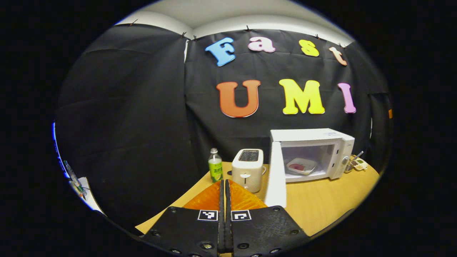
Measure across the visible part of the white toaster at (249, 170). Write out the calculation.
True size ≈ 12.0 cm
Edges: (231, 170), (264, 170)
Size in pixels = 264 - 231 = 33 px
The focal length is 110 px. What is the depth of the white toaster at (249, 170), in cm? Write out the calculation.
Distance from the camera = focal length × true size / size in pixels = 110 × 12.0 / 33 = 40.0 cm
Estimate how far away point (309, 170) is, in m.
0.412
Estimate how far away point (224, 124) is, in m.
0.777
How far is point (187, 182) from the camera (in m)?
0.784
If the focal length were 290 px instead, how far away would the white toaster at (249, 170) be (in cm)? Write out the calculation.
Distance from the camera = focal length × true size / size in pixels = 290 × 12.0 / 33 = 105.5 cm
